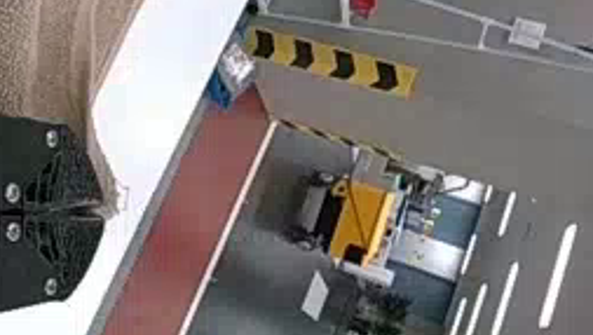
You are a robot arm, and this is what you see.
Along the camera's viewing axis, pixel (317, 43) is 2.2 m out.
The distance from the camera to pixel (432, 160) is 2.7 m.
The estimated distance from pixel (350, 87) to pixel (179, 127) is 1.9 m.
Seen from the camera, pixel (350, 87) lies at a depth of 2.3 m.
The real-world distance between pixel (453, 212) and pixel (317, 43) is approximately 12.7 m.
